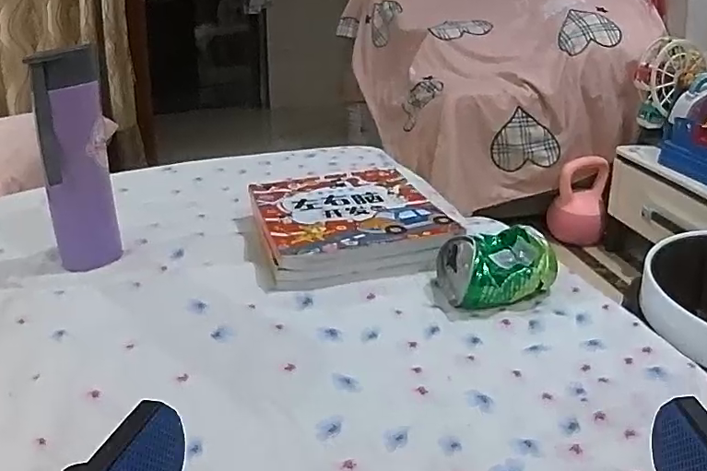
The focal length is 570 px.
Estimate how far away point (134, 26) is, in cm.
202.6
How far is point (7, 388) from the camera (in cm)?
29.0
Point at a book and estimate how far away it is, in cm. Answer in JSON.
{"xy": [347, 224], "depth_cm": 47.7}
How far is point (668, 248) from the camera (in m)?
0.45
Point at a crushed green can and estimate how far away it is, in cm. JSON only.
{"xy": [498, 266], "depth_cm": 41.3}
